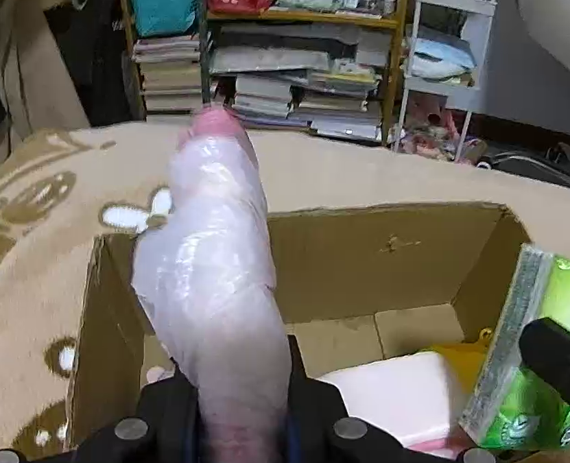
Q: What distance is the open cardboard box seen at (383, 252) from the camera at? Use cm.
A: 25.3 centimetres
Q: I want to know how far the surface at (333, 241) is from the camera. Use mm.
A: 238 millimetres
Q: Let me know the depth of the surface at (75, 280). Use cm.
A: 31.4 centimetres
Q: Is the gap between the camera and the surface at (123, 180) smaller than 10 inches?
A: no
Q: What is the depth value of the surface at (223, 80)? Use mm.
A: 1061 millimetres
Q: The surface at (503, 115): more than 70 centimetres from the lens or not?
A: yes
